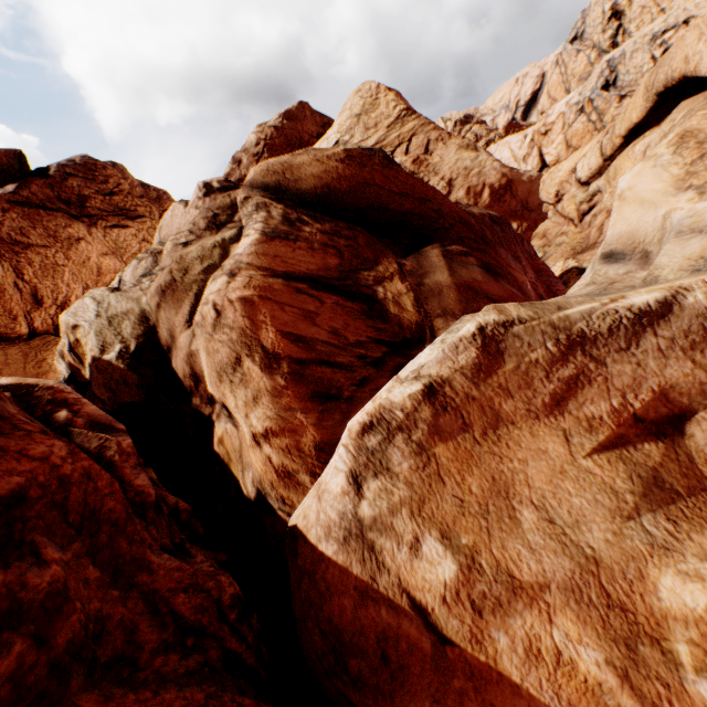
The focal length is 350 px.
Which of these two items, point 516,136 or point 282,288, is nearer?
point 282,288

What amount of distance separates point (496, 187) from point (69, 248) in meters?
35.0

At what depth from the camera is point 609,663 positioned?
9.57 ft

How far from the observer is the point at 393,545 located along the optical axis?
11.7 ft

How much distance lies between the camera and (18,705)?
235 cm

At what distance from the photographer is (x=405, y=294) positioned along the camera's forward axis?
8219mm

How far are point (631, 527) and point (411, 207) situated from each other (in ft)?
28.4

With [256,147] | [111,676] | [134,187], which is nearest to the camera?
[111,676]

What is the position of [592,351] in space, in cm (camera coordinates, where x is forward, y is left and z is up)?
(351, -237, 2)

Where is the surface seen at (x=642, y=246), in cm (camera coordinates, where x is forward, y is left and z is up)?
(518, -424, 156)

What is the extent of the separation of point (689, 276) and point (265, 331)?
5646 mm

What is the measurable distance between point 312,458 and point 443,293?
4624 mm

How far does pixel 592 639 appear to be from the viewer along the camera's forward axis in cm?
299

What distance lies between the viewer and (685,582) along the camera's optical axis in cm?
302

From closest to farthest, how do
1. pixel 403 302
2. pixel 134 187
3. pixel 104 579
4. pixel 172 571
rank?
1. pixel 104 579
2. pixel 172 571
3. pixel 403 302
4. pixel 134 187

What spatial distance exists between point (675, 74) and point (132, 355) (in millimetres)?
23143

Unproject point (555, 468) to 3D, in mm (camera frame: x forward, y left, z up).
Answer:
(3607, -2057, -1178)

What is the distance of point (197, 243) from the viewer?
11.0m

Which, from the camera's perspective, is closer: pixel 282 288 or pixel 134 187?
pixel 282 288

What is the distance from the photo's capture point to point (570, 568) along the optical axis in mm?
3205

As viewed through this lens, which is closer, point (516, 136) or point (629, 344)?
point (629, 344)

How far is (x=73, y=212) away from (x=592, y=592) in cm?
3610

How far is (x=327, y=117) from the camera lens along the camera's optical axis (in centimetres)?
6050
